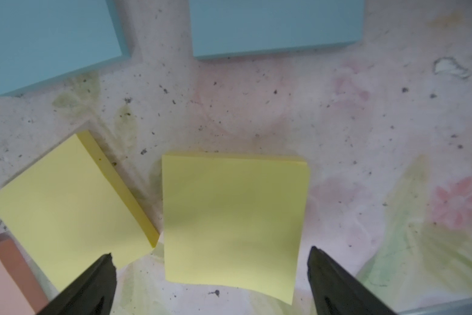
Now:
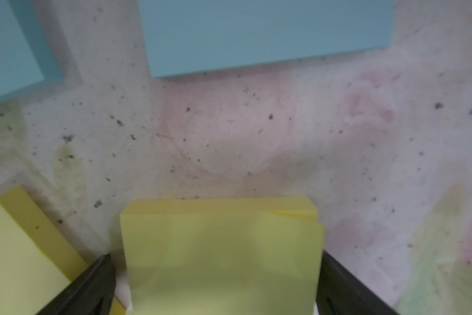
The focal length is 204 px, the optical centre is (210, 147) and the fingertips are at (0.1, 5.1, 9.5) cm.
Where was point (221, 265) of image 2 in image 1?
[233, 198]
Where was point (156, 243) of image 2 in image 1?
[187, 178]
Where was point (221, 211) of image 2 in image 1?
[235, 157]
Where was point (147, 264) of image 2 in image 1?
[178, 195]
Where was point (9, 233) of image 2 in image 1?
[84, 162]
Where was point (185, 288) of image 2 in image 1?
[206, 213]
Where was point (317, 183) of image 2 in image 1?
[309, 146]
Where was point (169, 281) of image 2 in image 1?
[195, 207]
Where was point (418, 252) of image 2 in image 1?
[391, 210]
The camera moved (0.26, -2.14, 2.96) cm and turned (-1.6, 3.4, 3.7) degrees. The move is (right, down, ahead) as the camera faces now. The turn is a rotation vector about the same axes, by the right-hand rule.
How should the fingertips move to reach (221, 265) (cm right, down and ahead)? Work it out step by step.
In image 1: (233, 198)
Lens distortion: small
Without the rotation = (233, 198) rotated by (1.6, -3.4, -3.7) degrees = (224, 191)
Parallax in y = 191 − 265 = -74 px
Pixels from centre = 191 − 147 = 44 px
Depth = (focal length × move down − pixels from centre × move ahead) ÷ parallax = (204 × (-2.14) − 44 × 2.96) ÷ (-74) = (-436.56 − 130.24) ÷ (-74) = -566.8 ÷ (-74) = 7.7 cm
Right of the camera ≈ 0.4 cm
Down from the camera ≈ 4.1 cm
Offset = (right, down, depth) − fingertips = (0.4, 4.1, 7.7) − (0.1, 5.1, 9.5) = (0.3, -1.0, -1.8) cm
Between the fingers? maybe
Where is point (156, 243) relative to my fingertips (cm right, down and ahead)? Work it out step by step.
In image 1: (187, 178)
Lens distortion: small
Without the rotation = (187, 178) rotated by (1.6, -3.4, -3.7) degrees = (177, 174)
Parallax in y = 174 − 243 = -69 px
Pixels from centre = 174 − 147 = 27 px
Depth = (focal length × move down − pixels from centre × move ahead) ÷ parallax = (204 × (-2.14) − 27 × 2.96) ÷ (-69) = (-436.56 − 79.92) ÷ (-69) = -516.48 ÷ (-69) = 7.5 cm
Right of the camera ≈ -2.0 cm
Down from the camera ≈ 3.3 cm
Offset = (right, down, depth) − fingertips = (-2.0, 3.3, 7.5) − (0.1, 5.1, 9.5) = (-2.1, -1.8, -2.0) cm
Between the fingers? no
